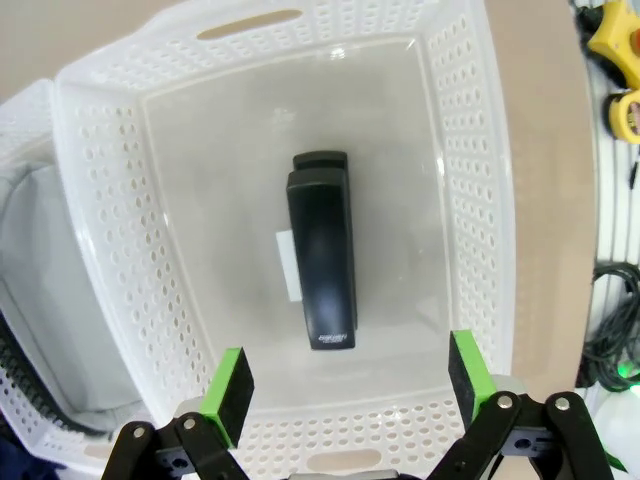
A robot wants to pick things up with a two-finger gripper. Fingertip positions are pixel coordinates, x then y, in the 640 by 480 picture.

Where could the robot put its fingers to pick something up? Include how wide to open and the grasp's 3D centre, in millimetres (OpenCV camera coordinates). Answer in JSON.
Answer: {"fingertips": [[283, 258], [367, 250]], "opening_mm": 51, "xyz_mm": [3, 5, 218]}

